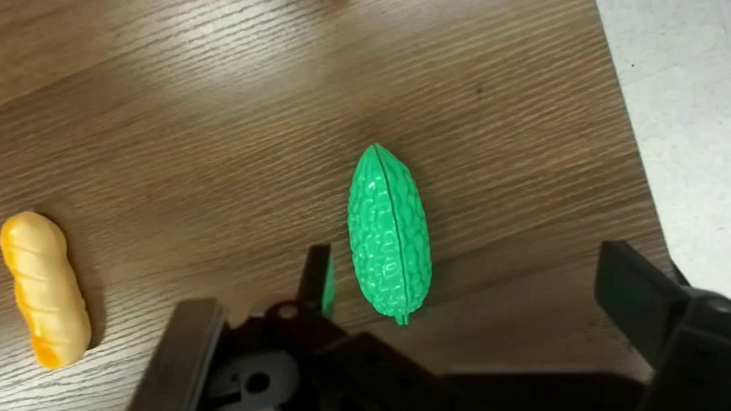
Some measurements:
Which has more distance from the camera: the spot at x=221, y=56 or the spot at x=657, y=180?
the spot at x=657, y=180
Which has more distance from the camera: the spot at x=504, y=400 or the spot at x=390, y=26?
the spot at x=390, y=26
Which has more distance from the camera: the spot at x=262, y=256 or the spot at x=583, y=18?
the spot at x=262, y=256
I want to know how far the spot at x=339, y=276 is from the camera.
about 29.9 centimeters
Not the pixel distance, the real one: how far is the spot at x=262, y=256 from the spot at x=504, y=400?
about 23.5 centimeters
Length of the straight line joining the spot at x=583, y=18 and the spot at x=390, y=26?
about 10.2 centimeters
